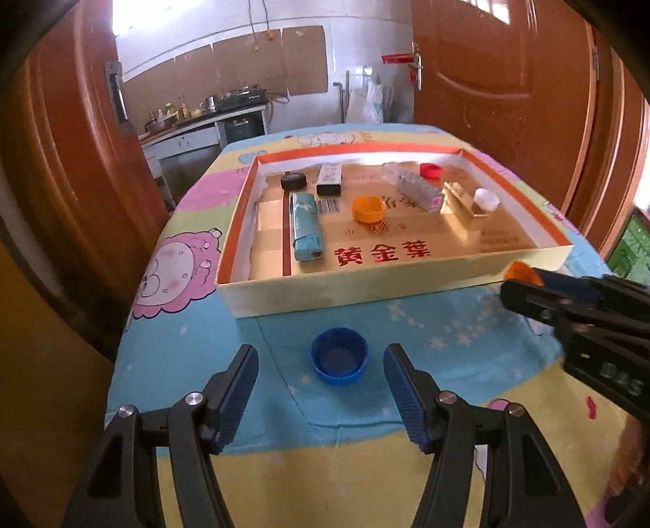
Please determine whether pixel 503,230 is closer to the camera than pixel 323,174. Yes.
Quick one: how much further out is pixel 440,195 than pixel 134,322? 50 millimeters.
What distance is pixel 328,451 from the camera at? 101 millimeters.
For my depth test, please say which of pixel 453,140 and pixel 222,299 is the farther object. Pixel 453,140.
How far off is pixel 134,322 from pixel 503,230? 351 millimeters.
